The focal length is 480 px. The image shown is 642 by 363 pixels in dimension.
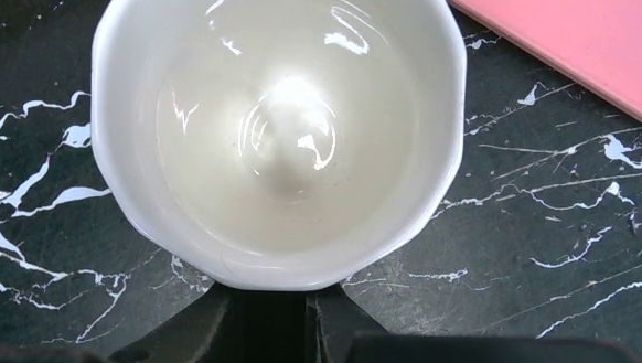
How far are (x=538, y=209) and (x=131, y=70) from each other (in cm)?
19.0

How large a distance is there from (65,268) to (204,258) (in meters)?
0.154

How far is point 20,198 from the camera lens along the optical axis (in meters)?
0.222

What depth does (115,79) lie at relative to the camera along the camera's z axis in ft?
0.344

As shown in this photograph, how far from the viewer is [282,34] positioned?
11.4cm

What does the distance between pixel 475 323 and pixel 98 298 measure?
17.8 centimetres

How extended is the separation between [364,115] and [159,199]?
5.0 centimetres

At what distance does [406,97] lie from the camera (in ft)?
0.353

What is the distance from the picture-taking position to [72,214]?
0.222 meters

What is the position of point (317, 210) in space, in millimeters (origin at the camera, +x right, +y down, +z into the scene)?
(-1, 7, 110)

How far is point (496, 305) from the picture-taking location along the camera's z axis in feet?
0.728

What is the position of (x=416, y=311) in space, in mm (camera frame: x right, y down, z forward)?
(44, 61, 221)

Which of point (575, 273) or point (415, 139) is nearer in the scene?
point (415, 139)

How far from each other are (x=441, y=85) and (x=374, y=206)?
0.098 feet

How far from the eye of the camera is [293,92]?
115mm

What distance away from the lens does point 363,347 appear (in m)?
0.034

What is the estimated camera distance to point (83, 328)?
0.219 metres

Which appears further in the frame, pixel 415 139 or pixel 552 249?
pixel 552 249

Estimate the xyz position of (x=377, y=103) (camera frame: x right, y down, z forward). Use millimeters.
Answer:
(13, -18, 110)

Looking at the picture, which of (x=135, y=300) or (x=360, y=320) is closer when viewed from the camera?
(x=360, y=320)

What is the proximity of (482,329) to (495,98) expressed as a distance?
0.108m
